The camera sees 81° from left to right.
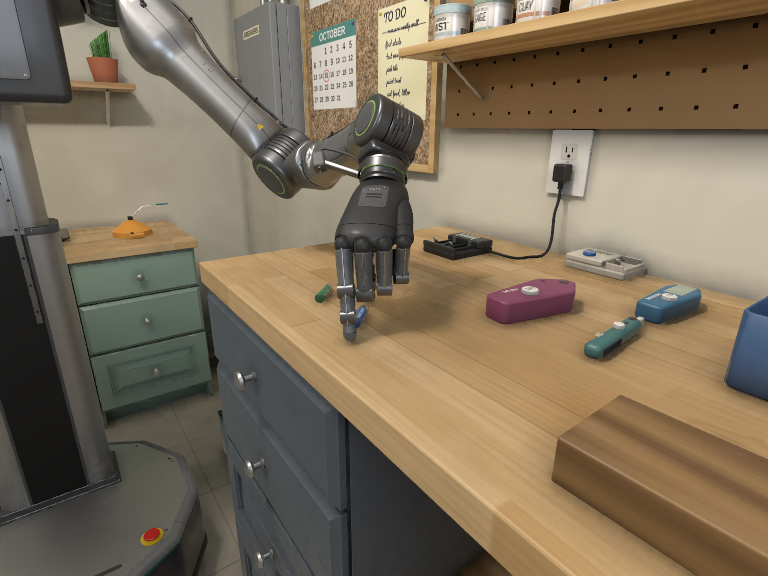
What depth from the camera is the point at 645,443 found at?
0.304 m

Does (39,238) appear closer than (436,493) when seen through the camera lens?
No

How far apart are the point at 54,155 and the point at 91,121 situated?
20.3 cm

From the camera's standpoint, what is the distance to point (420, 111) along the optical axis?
3.814ft

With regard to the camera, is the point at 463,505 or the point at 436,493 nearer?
the point at 463,505

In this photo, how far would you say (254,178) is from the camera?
2.227m

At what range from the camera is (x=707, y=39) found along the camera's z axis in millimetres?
648

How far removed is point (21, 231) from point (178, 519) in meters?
0.729

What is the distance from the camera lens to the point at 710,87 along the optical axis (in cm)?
65.5

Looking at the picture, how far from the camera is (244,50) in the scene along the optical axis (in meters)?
1.752

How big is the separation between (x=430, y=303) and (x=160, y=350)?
1539 millimetres

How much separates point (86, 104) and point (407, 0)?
1486mm

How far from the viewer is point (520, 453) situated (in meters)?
0.350

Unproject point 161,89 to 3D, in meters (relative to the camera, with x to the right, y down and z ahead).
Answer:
(-0.987, -0.880, 2.009)

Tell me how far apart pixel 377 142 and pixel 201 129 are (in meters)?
1.874

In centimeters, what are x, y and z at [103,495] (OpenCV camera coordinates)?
(-70.8, 52.3, 114.3)

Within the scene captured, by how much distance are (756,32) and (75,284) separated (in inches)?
74.72

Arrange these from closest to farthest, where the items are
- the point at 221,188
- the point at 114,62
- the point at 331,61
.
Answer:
the point at 331,61 → the point at 114,62 → the point at 221,188

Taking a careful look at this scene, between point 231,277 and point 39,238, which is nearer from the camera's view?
point 231,277

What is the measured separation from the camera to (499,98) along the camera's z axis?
95.4 centimetres

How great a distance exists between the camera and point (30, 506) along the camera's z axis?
1.084 metres

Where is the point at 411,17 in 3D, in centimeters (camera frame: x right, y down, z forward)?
(6.8, -67.2, 112.5)

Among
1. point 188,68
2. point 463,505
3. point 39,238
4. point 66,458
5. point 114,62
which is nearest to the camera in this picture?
point 463,505
